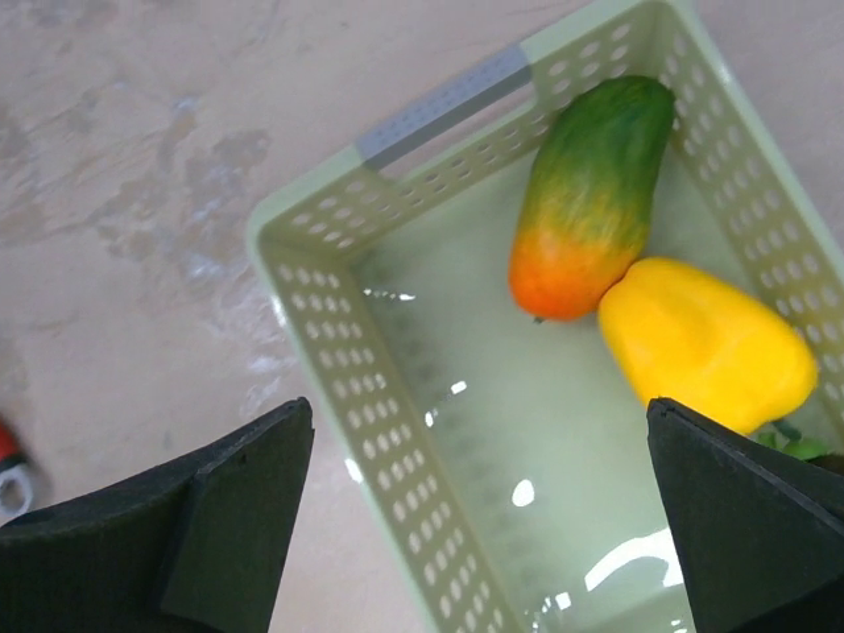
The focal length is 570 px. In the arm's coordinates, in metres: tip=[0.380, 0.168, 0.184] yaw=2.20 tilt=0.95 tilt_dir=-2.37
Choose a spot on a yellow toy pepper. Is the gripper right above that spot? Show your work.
Yellow toy pepper: pixel (707, 350)
Spot straight below the gripper: (543, 410)
Gap right in the picture ≈ 0.074 m
Gap up in the picture ≈ 0.027 m
Picture right, in the arm's axes = (cos(yaw), sin(yaw)) = (cos(2.20), sin(2.20)) = (-0.589, 0.808)
Picture up, in the arm's axes = (-sin(yaw), cos(yaw)) = (-0.808, -0.589)
Move = gap right · picture right + gap up · picture up = 0.074 · (-0.589, 0.808) + 0.027 · (-0.808, -0.589) = (-0.065, 0.044) m
Target = tip + move = (0.380, 0.168) + (-0.065, 0.044) = (0.315, 0.212) m
Length of the move = √((-0.065)² + 0.044²) = 0.078 m
Lined up (within 0.02 m)? 0.078 ≥ 0.02, so no
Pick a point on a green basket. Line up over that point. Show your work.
Green basket: pixel (501, 464)
Spot straight below the gripper: (543, 410)
Gap right in the picture ≈ -0.023 m
Gap up in the picture ≈ -0.029 m
Picture right, in the arm's axes = (cos(yaw), sin(yaw)) = (cos(2.20), sin(2.20)) = (-0.589, 0.808)
Picture up, in the arm's axes = (-sin(yaw), cos(yaw)) = (-0.808, -0.589)
Move = gap right · picture right + gap up · picture up = -0.023 · (-0.589, 0.808) + (-0.029) · (-0.808, -0.589) = (0.037, -0.002) m
Target = tip + move = (0.380, 0.168) + (0.037, -0.002) = (0.417, 0.166) m
Length of the move = √(0.037² + (-0.002)²) = 0.037 m
Lined up already (within 0.02 m)? 0.037 ≥ 0.02, so no
